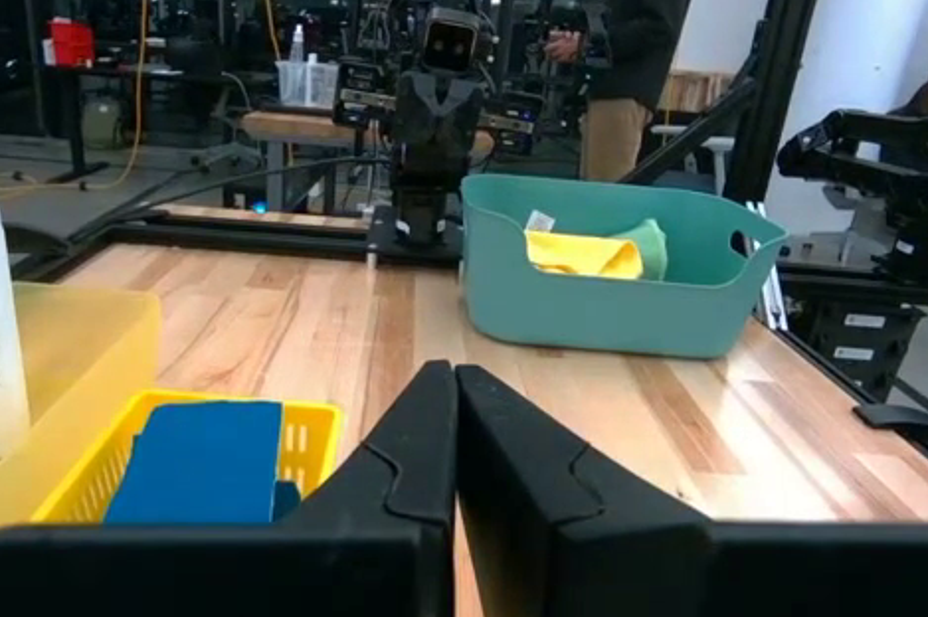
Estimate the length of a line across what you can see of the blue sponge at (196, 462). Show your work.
Real size ≈ 6.2 cm
Endpoints: (129, 462), (276, 462)
Apparent size = 276 - 129 = 147 px
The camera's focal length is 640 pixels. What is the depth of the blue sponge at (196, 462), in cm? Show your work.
Depth = focal length * real size / apparent size = 640 * 6.2 / 147 = 27.0 cm
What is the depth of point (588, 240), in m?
0.611
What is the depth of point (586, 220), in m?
0.683
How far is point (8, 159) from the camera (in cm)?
444.4
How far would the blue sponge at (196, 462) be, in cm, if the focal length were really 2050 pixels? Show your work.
Depth = focal length * real size / apparent size = 2050 * 6.2 / 147 = 86.5 cm
